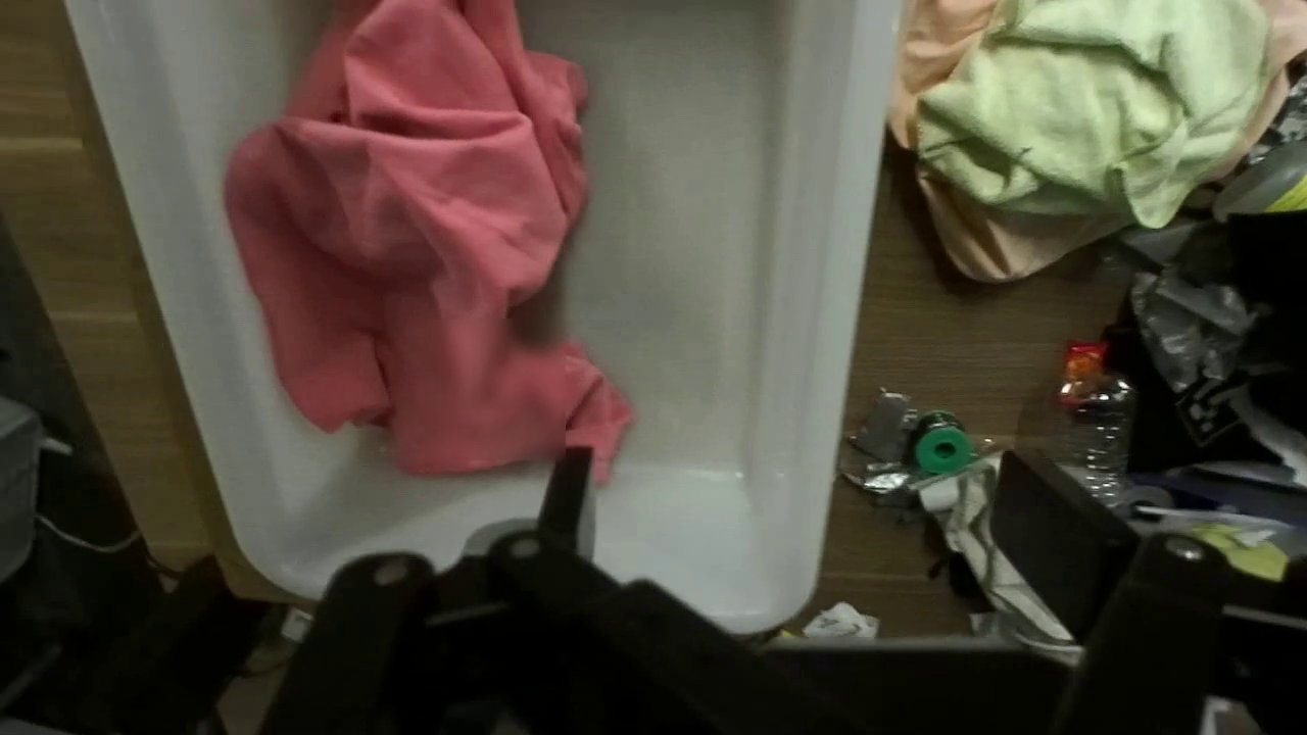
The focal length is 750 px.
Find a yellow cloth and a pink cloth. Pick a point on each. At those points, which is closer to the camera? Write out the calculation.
Yellow cloth: pixel (1091, 108), depth ≈ 49.3 cm
Pink cloth: pixel (405, 190), depth ≈ 27.5 cm
Comparison: 27.5 < 49.3
Closer to the camera: pink cloth
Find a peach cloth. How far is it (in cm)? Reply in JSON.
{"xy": [1001, 243], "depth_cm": 57.4}
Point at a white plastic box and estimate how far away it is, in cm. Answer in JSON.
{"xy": [732, 120], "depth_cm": 33.8}
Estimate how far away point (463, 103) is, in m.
0.298
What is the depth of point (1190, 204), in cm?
59.1
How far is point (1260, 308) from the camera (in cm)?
57.4
